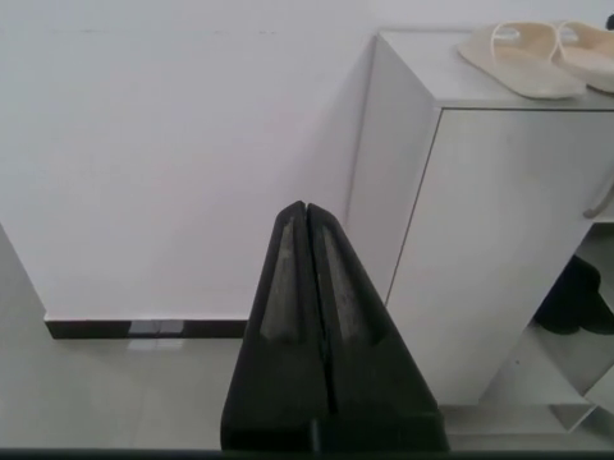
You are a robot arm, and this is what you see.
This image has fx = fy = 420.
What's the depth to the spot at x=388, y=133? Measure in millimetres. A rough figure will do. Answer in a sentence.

The distance between the lens and the spot at x=388, y=133 is 467 millimeters.

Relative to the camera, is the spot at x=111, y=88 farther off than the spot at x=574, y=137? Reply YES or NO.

YES

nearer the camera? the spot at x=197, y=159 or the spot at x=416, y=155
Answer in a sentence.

For the spot at x=197, y=159 versus the spot at x=416, y=155, closer to the camera is the spot at x=416, y=155.

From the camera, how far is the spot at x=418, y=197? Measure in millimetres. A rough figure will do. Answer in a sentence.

Seen from the camera, the spot at x=418, y=197 lies at a depth of 404 millimeters.

